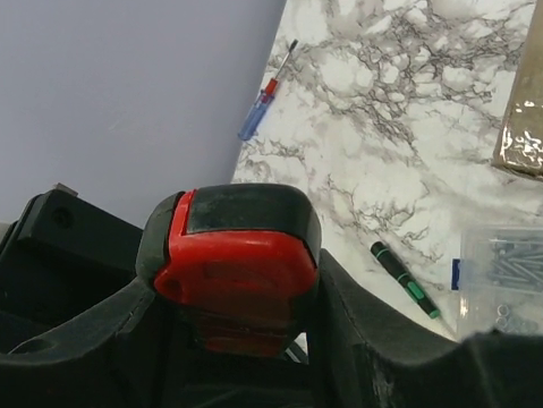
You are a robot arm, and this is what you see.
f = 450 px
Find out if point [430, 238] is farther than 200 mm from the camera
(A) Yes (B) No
(A)

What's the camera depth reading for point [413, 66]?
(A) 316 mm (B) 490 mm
(B)

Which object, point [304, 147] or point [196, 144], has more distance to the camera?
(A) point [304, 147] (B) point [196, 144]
(B)

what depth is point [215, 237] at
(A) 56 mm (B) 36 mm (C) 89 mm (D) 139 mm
(C)

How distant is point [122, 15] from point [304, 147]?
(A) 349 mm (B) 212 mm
(A)

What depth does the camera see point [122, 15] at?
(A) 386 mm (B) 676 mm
(B)

